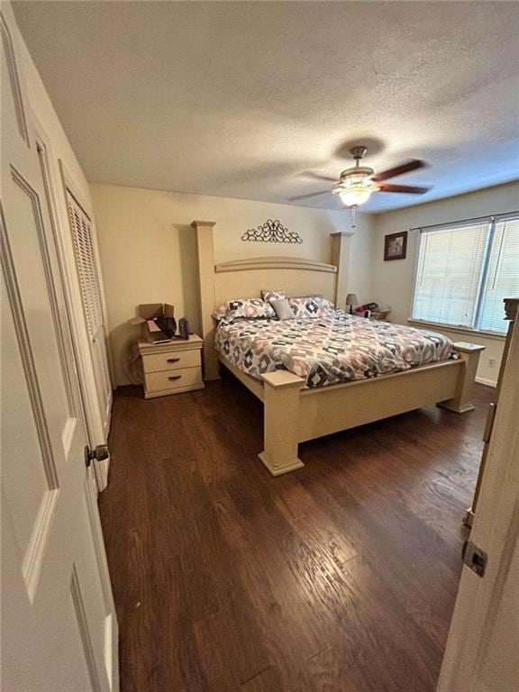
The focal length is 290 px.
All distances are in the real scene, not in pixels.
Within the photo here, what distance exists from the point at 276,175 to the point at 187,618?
327 centimetres

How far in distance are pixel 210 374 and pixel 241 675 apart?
9.49 ft

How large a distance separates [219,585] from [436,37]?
2.56m

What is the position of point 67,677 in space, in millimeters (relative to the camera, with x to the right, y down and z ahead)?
(-324, 558, 489)

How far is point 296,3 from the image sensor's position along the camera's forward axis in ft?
3.58

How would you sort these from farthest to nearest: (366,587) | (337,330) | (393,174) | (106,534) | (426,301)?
1. (426,301)
2. (337,330)
3. (393,174)
4. (106,534)
5. (366,587)

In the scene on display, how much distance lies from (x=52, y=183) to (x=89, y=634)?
72.9 inches

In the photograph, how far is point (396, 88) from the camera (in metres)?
1.56

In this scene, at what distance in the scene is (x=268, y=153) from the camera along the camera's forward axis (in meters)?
2.35

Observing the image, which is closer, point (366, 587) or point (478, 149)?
point (366, 587)

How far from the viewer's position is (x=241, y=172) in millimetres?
2762

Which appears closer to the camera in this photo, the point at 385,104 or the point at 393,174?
the point at 385,104

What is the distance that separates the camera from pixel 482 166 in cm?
270

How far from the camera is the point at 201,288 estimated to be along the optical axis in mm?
3500

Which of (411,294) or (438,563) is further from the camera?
(411,294)

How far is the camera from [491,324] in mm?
3482

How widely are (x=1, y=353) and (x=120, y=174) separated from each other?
311 cm

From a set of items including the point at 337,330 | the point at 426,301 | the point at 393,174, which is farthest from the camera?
the point at 426,301

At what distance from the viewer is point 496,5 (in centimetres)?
112

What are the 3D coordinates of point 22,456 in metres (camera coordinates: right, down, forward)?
(-0.35, 0.16, 0.43)

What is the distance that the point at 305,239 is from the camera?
4281 millimetres

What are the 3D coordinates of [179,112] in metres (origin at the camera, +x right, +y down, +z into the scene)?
(-0.49, -1.43, 1.78)

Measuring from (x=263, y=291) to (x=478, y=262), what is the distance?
265cm
